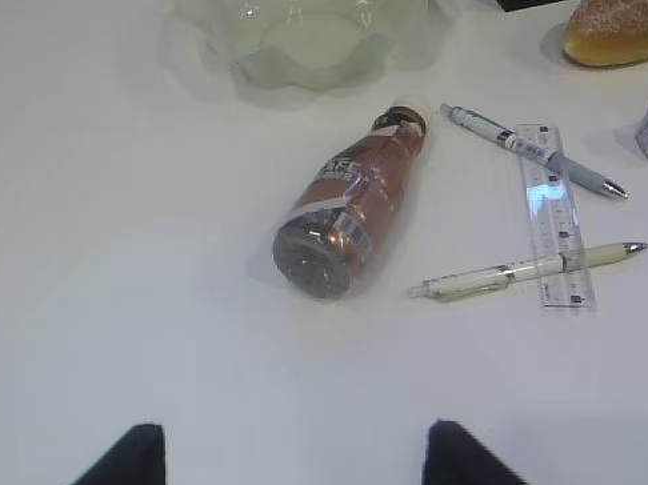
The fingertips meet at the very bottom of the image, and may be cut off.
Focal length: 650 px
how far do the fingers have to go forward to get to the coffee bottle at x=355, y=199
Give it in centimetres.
Approximately 27.8 cm.

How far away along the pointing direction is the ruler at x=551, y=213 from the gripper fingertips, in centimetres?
Approximately 32.4 cm.

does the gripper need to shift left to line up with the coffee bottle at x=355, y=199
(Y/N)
N.

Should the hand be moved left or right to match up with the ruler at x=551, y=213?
Right.

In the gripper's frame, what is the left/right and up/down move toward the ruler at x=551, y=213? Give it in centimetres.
Right 17.2 cm; down 3.2 cm.

